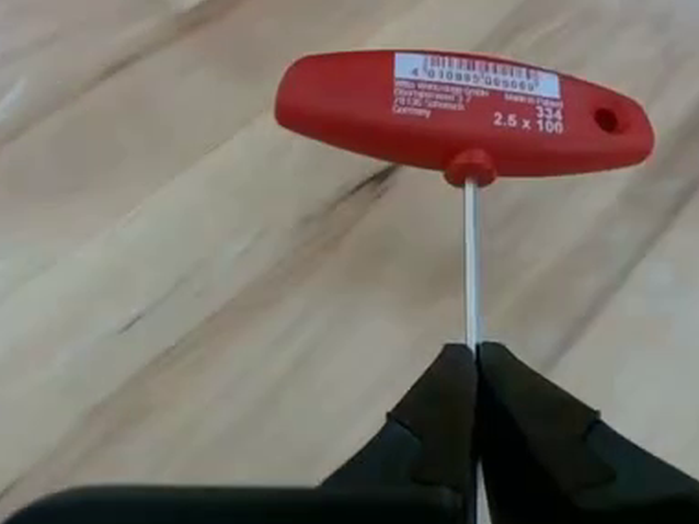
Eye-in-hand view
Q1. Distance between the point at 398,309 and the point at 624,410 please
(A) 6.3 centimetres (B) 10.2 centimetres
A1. (A)

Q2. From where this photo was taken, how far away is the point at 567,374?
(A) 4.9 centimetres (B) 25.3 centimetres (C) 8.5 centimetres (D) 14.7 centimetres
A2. (D)

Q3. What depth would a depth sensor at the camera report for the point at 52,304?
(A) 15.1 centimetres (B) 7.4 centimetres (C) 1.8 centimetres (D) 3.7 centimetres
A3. (A)

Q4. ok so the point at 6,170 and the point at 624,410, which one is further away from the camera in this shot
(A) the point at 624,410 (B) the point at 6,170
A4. (B)

